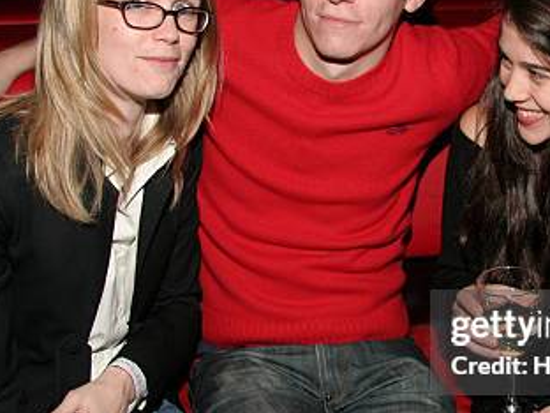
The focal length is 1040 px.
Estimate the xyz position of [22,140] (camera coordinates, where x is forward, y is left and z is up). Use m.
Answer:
(1.73, 0.41, 0.11)

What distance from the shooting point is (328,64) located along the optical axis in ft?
6.78

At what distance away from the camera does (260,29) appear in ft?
6.93

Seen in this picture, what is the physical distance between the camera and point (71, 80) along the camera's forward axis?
1.73 metres

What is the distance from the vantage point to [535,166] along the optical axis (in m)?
2.00

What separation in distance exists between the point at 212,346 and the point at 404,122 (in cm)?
62

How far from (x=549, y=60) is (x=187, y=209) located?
0.72m

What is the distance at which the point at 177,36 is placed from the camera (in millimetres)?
1779

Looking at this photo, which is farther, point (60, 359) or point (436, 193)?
point (436, 193)

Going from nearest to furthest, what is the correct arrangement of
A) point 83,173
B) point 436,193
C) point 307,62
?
point 83,173, point 307,62, point 436,193

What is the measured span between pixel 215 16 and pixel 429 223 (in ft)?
2.90

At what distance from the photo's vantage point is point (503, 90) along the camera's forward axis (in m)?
2.00

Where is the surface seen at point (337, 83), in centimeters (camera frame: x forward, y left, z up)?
(207, -12, 24)

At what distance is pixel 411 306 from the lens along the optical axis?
297 cm

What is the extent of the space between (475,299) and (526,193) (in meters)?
0.28

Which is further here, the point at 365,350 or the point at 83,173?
the point at 365,350

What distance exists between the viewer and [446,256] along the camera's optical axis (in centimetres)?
215

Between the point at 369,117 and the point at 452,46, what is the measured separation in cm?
27

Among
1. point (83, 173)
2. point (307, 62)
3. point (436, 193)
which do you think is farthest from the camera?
point (436, 193)

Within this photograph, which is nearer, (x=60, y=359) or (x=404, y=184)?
(x=60, y=359)

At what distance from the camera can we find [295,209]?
2.11 m

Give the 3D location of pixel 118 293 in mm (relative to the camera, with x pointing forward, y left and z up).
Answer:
(1887, 279, -156)

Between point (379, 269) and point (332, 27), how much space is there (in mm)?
528
